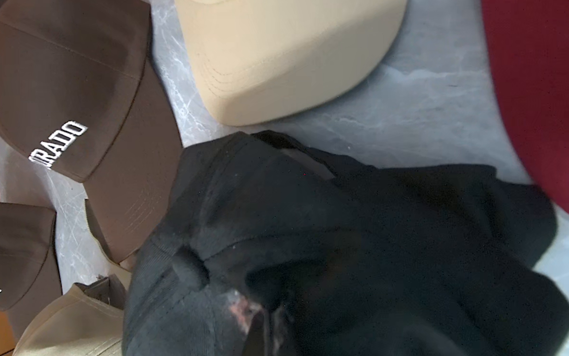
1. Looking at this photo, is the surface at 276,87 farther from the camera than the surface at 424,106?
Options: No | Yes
Yes
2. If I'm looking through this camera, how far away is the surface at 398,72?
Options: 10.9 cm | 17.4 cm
17.4 cm
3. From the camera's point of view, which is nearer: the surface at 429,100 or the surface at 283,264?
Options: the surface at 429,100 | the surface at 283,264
the surface at 283,264
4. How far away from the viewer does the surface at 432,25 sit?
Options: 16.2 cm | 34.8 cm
16.2 cm
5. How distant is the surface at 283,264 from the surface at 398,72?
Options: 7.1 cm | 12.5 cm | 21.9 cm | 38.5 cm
12.5 cm
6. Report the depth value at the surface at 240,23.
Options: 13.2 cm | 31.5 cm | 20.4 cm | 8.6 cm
20.4 cm
